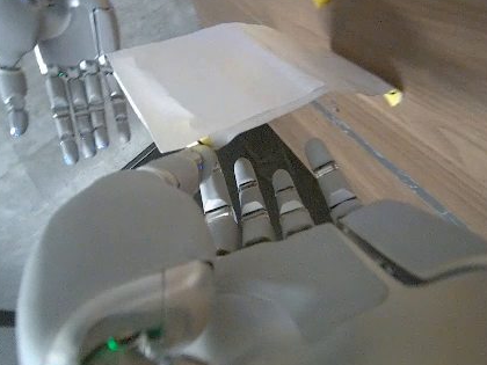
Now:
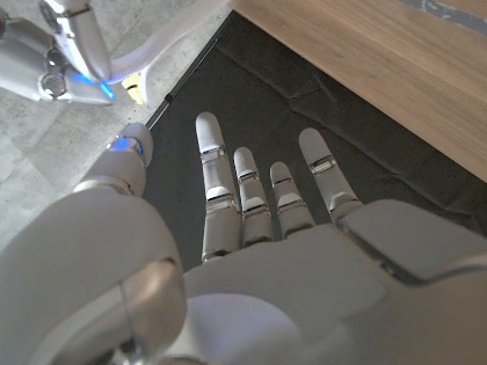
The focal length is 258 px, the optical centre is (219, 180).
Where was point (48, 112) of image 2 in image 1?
[50, 129]
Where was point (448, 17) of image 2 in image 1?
[346, 132]
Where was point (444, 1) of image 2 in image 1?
[343, 120]
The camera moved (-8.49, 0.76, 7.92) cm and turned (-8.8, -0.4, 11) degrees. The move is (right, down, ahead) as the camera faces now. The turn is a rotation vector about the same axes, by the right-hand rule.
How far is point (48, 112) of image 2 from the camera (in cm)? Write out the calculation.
In image 1: (50, 129)
Lens distortion: small, but non-square pixels can throw off triangulation
Estimated depth ≈ 76.2 cm
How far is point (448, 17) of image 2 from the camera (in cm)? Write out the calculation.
In image 1: (346, 132)
Lens distortion: small, but non-square pixels can throw off triangulation
Estimated depth ≈ 29.2 cm
